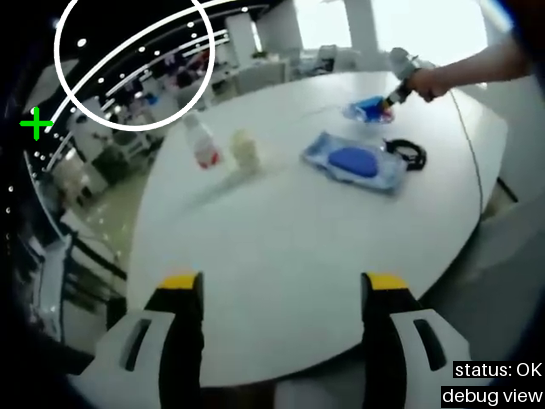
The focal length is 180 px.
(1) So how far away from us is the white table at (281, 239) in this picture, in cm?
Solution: 27.0 centimeters
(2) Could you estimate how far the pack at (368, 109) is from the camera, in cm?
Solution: 39.2 centimeters
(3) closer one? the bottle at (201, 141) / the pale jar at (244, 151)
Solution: the bottle
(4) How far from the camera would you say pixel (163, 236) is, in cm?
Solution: 31.7 centimeters
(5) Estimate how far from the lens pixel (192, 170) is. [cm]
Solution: 46.0 centimeters
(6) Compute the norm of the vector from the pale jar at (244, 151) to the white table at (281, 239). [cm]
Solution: 18.6 centimeters
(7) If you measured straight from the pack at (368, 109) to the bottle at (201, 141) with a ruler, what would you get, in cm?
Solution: 40.9 centimeters
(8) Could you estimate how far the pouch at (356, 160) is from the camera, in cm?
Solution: 33.6 centimeters
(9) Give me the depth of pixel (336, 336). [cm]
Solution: 16.1 centimeters
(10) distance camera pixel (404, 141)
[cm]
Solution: 35.4 centimeters
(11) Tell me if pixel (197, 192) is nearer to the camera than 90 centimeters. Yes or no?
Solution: yes
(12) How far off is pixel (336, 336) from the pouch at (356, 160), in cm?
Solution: 31.0 centimeters
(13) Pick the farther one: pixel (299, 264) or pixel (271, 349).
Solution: pixel (299, 264)
